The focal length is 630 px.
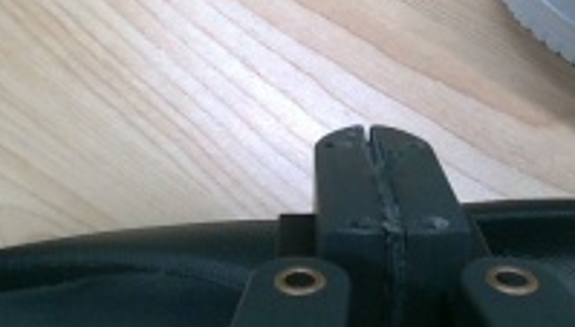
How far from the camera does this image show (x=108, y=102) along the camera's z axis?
204 mm

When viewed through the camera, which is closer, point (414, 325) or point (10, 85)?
point (414, 325)

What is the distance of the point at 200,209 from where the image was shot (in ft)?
0.606

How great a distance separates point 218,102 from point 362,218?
0.122 metres

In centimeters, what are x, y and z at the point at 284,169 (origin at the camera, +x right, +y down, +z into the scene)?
(-0.1, 0.2, 18.5)

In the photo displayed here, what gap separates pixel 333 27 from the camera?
20.2 cm

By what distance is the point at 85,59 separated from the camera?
0.212 m

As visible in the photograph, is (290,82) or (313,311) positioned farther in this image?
(290,82)

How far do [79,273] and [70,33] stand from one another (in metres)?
0.088

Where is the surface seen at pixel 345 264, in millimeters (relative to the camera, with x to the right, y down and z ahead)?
(8, 13, 81)

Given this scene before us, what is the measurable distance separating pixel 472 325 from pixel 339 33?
0.477 ft

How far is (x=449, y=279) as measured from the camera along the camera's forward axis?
8.0 centimetres

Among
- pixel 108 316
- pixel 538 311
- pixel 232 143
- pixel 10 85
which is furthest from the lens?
pixel 10 85

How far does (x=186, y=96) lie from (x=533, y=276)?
14.5 cm

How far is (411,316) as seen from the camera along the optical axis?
0.081 metres

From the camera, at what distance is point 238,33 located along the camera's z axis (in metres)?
0.206

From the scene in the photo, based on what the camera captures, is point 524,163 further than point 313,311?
Yes

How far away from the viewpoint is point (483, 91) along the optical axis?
0.606ft

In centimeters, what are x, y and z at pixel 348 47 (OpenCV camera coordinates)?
(1.9, -3.7, 19.8)

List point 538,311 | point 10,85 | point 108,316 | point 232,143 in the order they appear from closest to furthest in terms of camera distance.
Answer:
point 538,311
point 108,316
point 232,143
point 10,85

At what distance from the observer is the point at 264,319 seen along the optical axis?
6.6cm

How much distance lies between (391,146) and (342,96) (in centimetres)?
8.6

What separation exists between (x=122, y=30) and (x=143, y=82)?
0.075 ft
